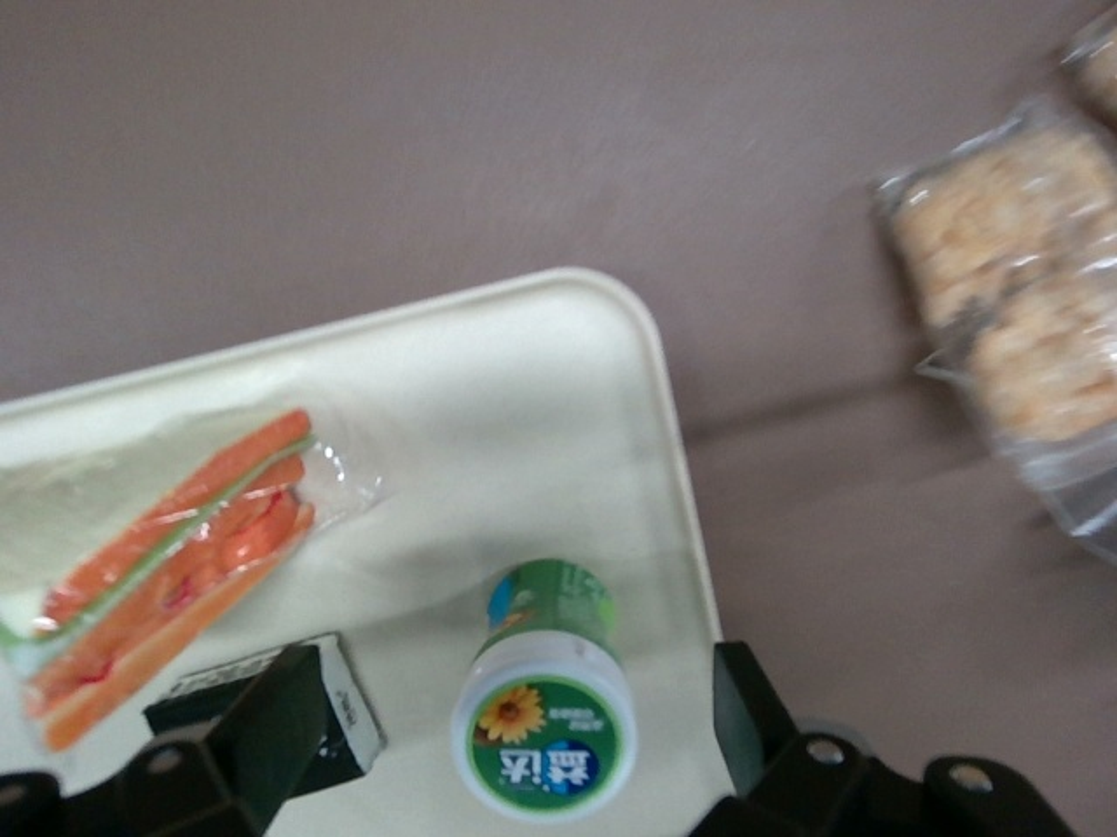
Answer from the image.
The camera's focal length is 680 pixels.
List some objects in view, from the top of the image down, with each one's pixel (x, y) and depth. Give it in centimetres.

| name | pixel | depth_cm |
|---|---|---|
| packaged sandwich | [1006, 243] | 21.6 |
| white plastic tray | [505, 424] | 26.2 |
| packaged sandwich | [112, 562] | 18.5 |

